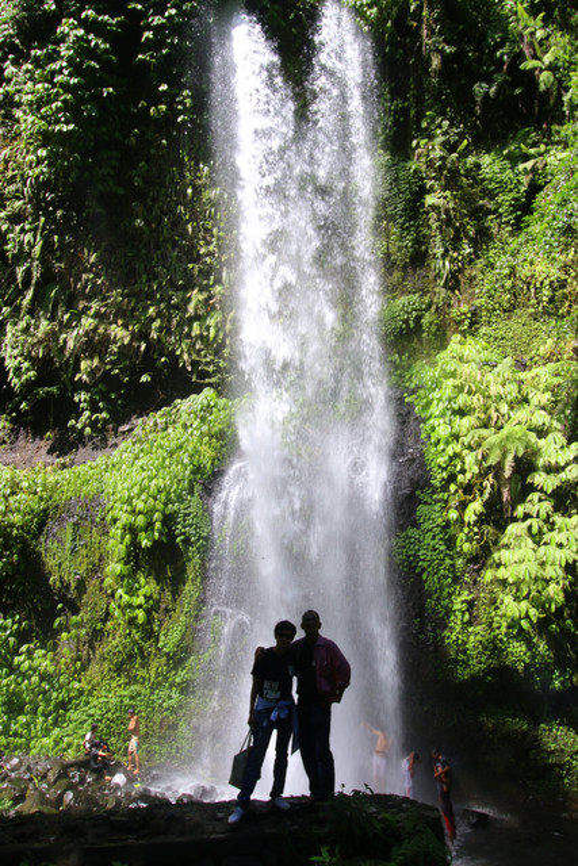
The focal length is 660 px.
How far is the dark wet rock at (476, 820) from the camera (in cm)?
631.6
